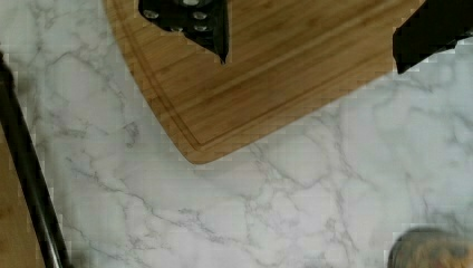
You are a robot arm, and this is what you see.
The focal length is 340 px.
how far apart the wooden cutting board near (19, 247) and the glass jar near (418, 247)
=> around 42.7 centimetres
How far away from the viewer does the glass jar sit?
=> around 37.3 centimetres
